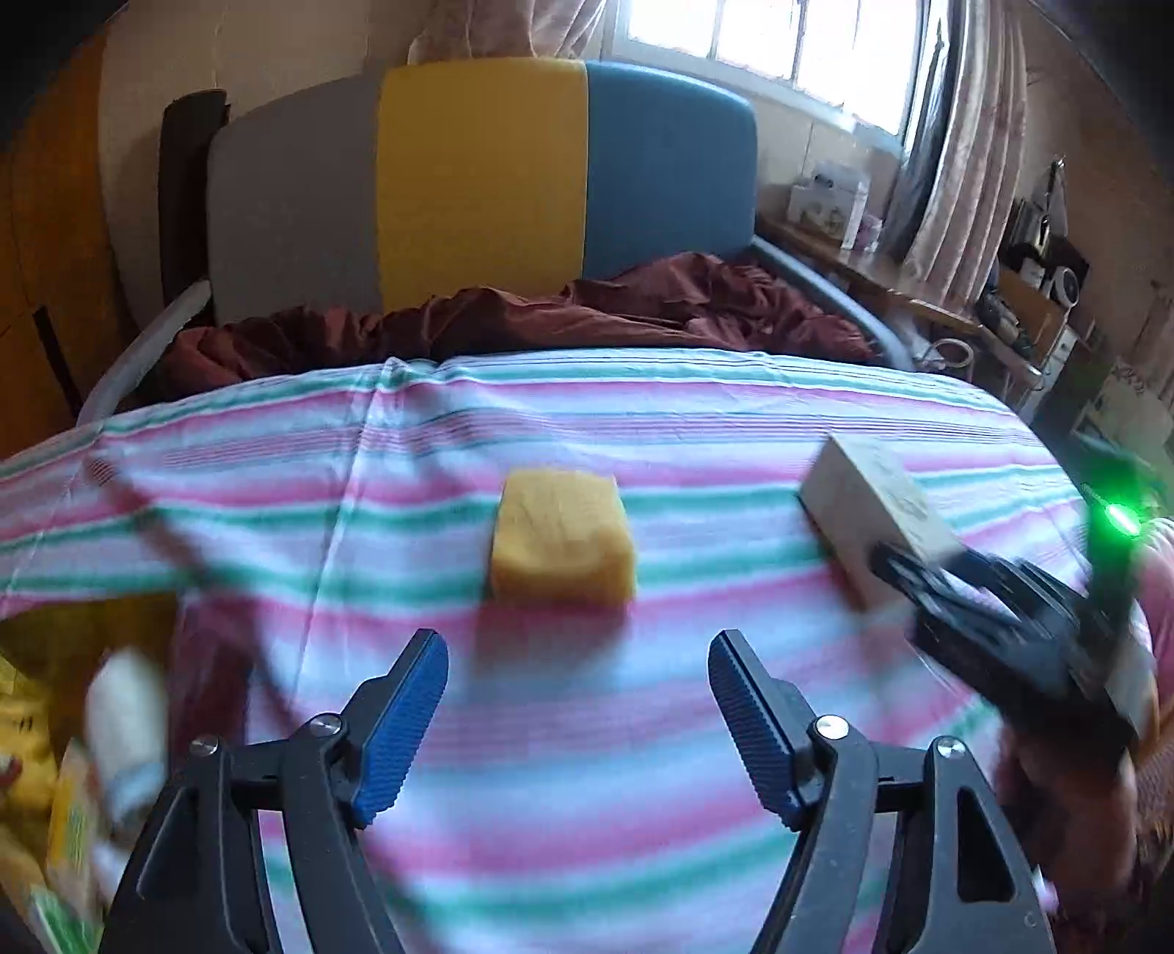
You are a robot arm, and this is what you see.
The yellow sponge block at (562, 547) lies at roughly 17 centimeters from the camera.
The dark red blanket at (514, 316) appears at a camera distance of 34 centimeters.
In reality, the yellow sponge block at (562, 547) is 6 centimeters wide.
